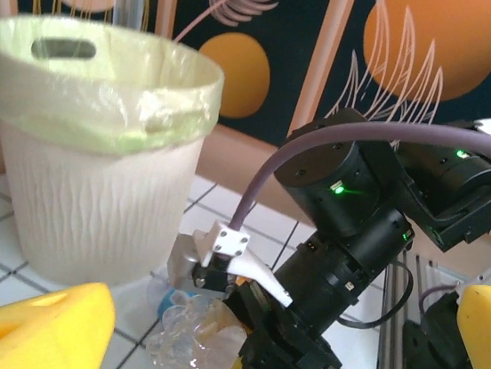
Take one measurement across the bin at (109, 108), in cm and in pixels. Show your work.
Real size ~ 37.7 cm
Opposite edges: (110, 25), (110, 284)
Apparent size = 284 - 25 = 259 px
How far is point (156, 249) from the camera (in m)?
0.507
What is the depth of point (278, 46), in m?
0.706
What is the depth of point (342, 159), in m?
0.203
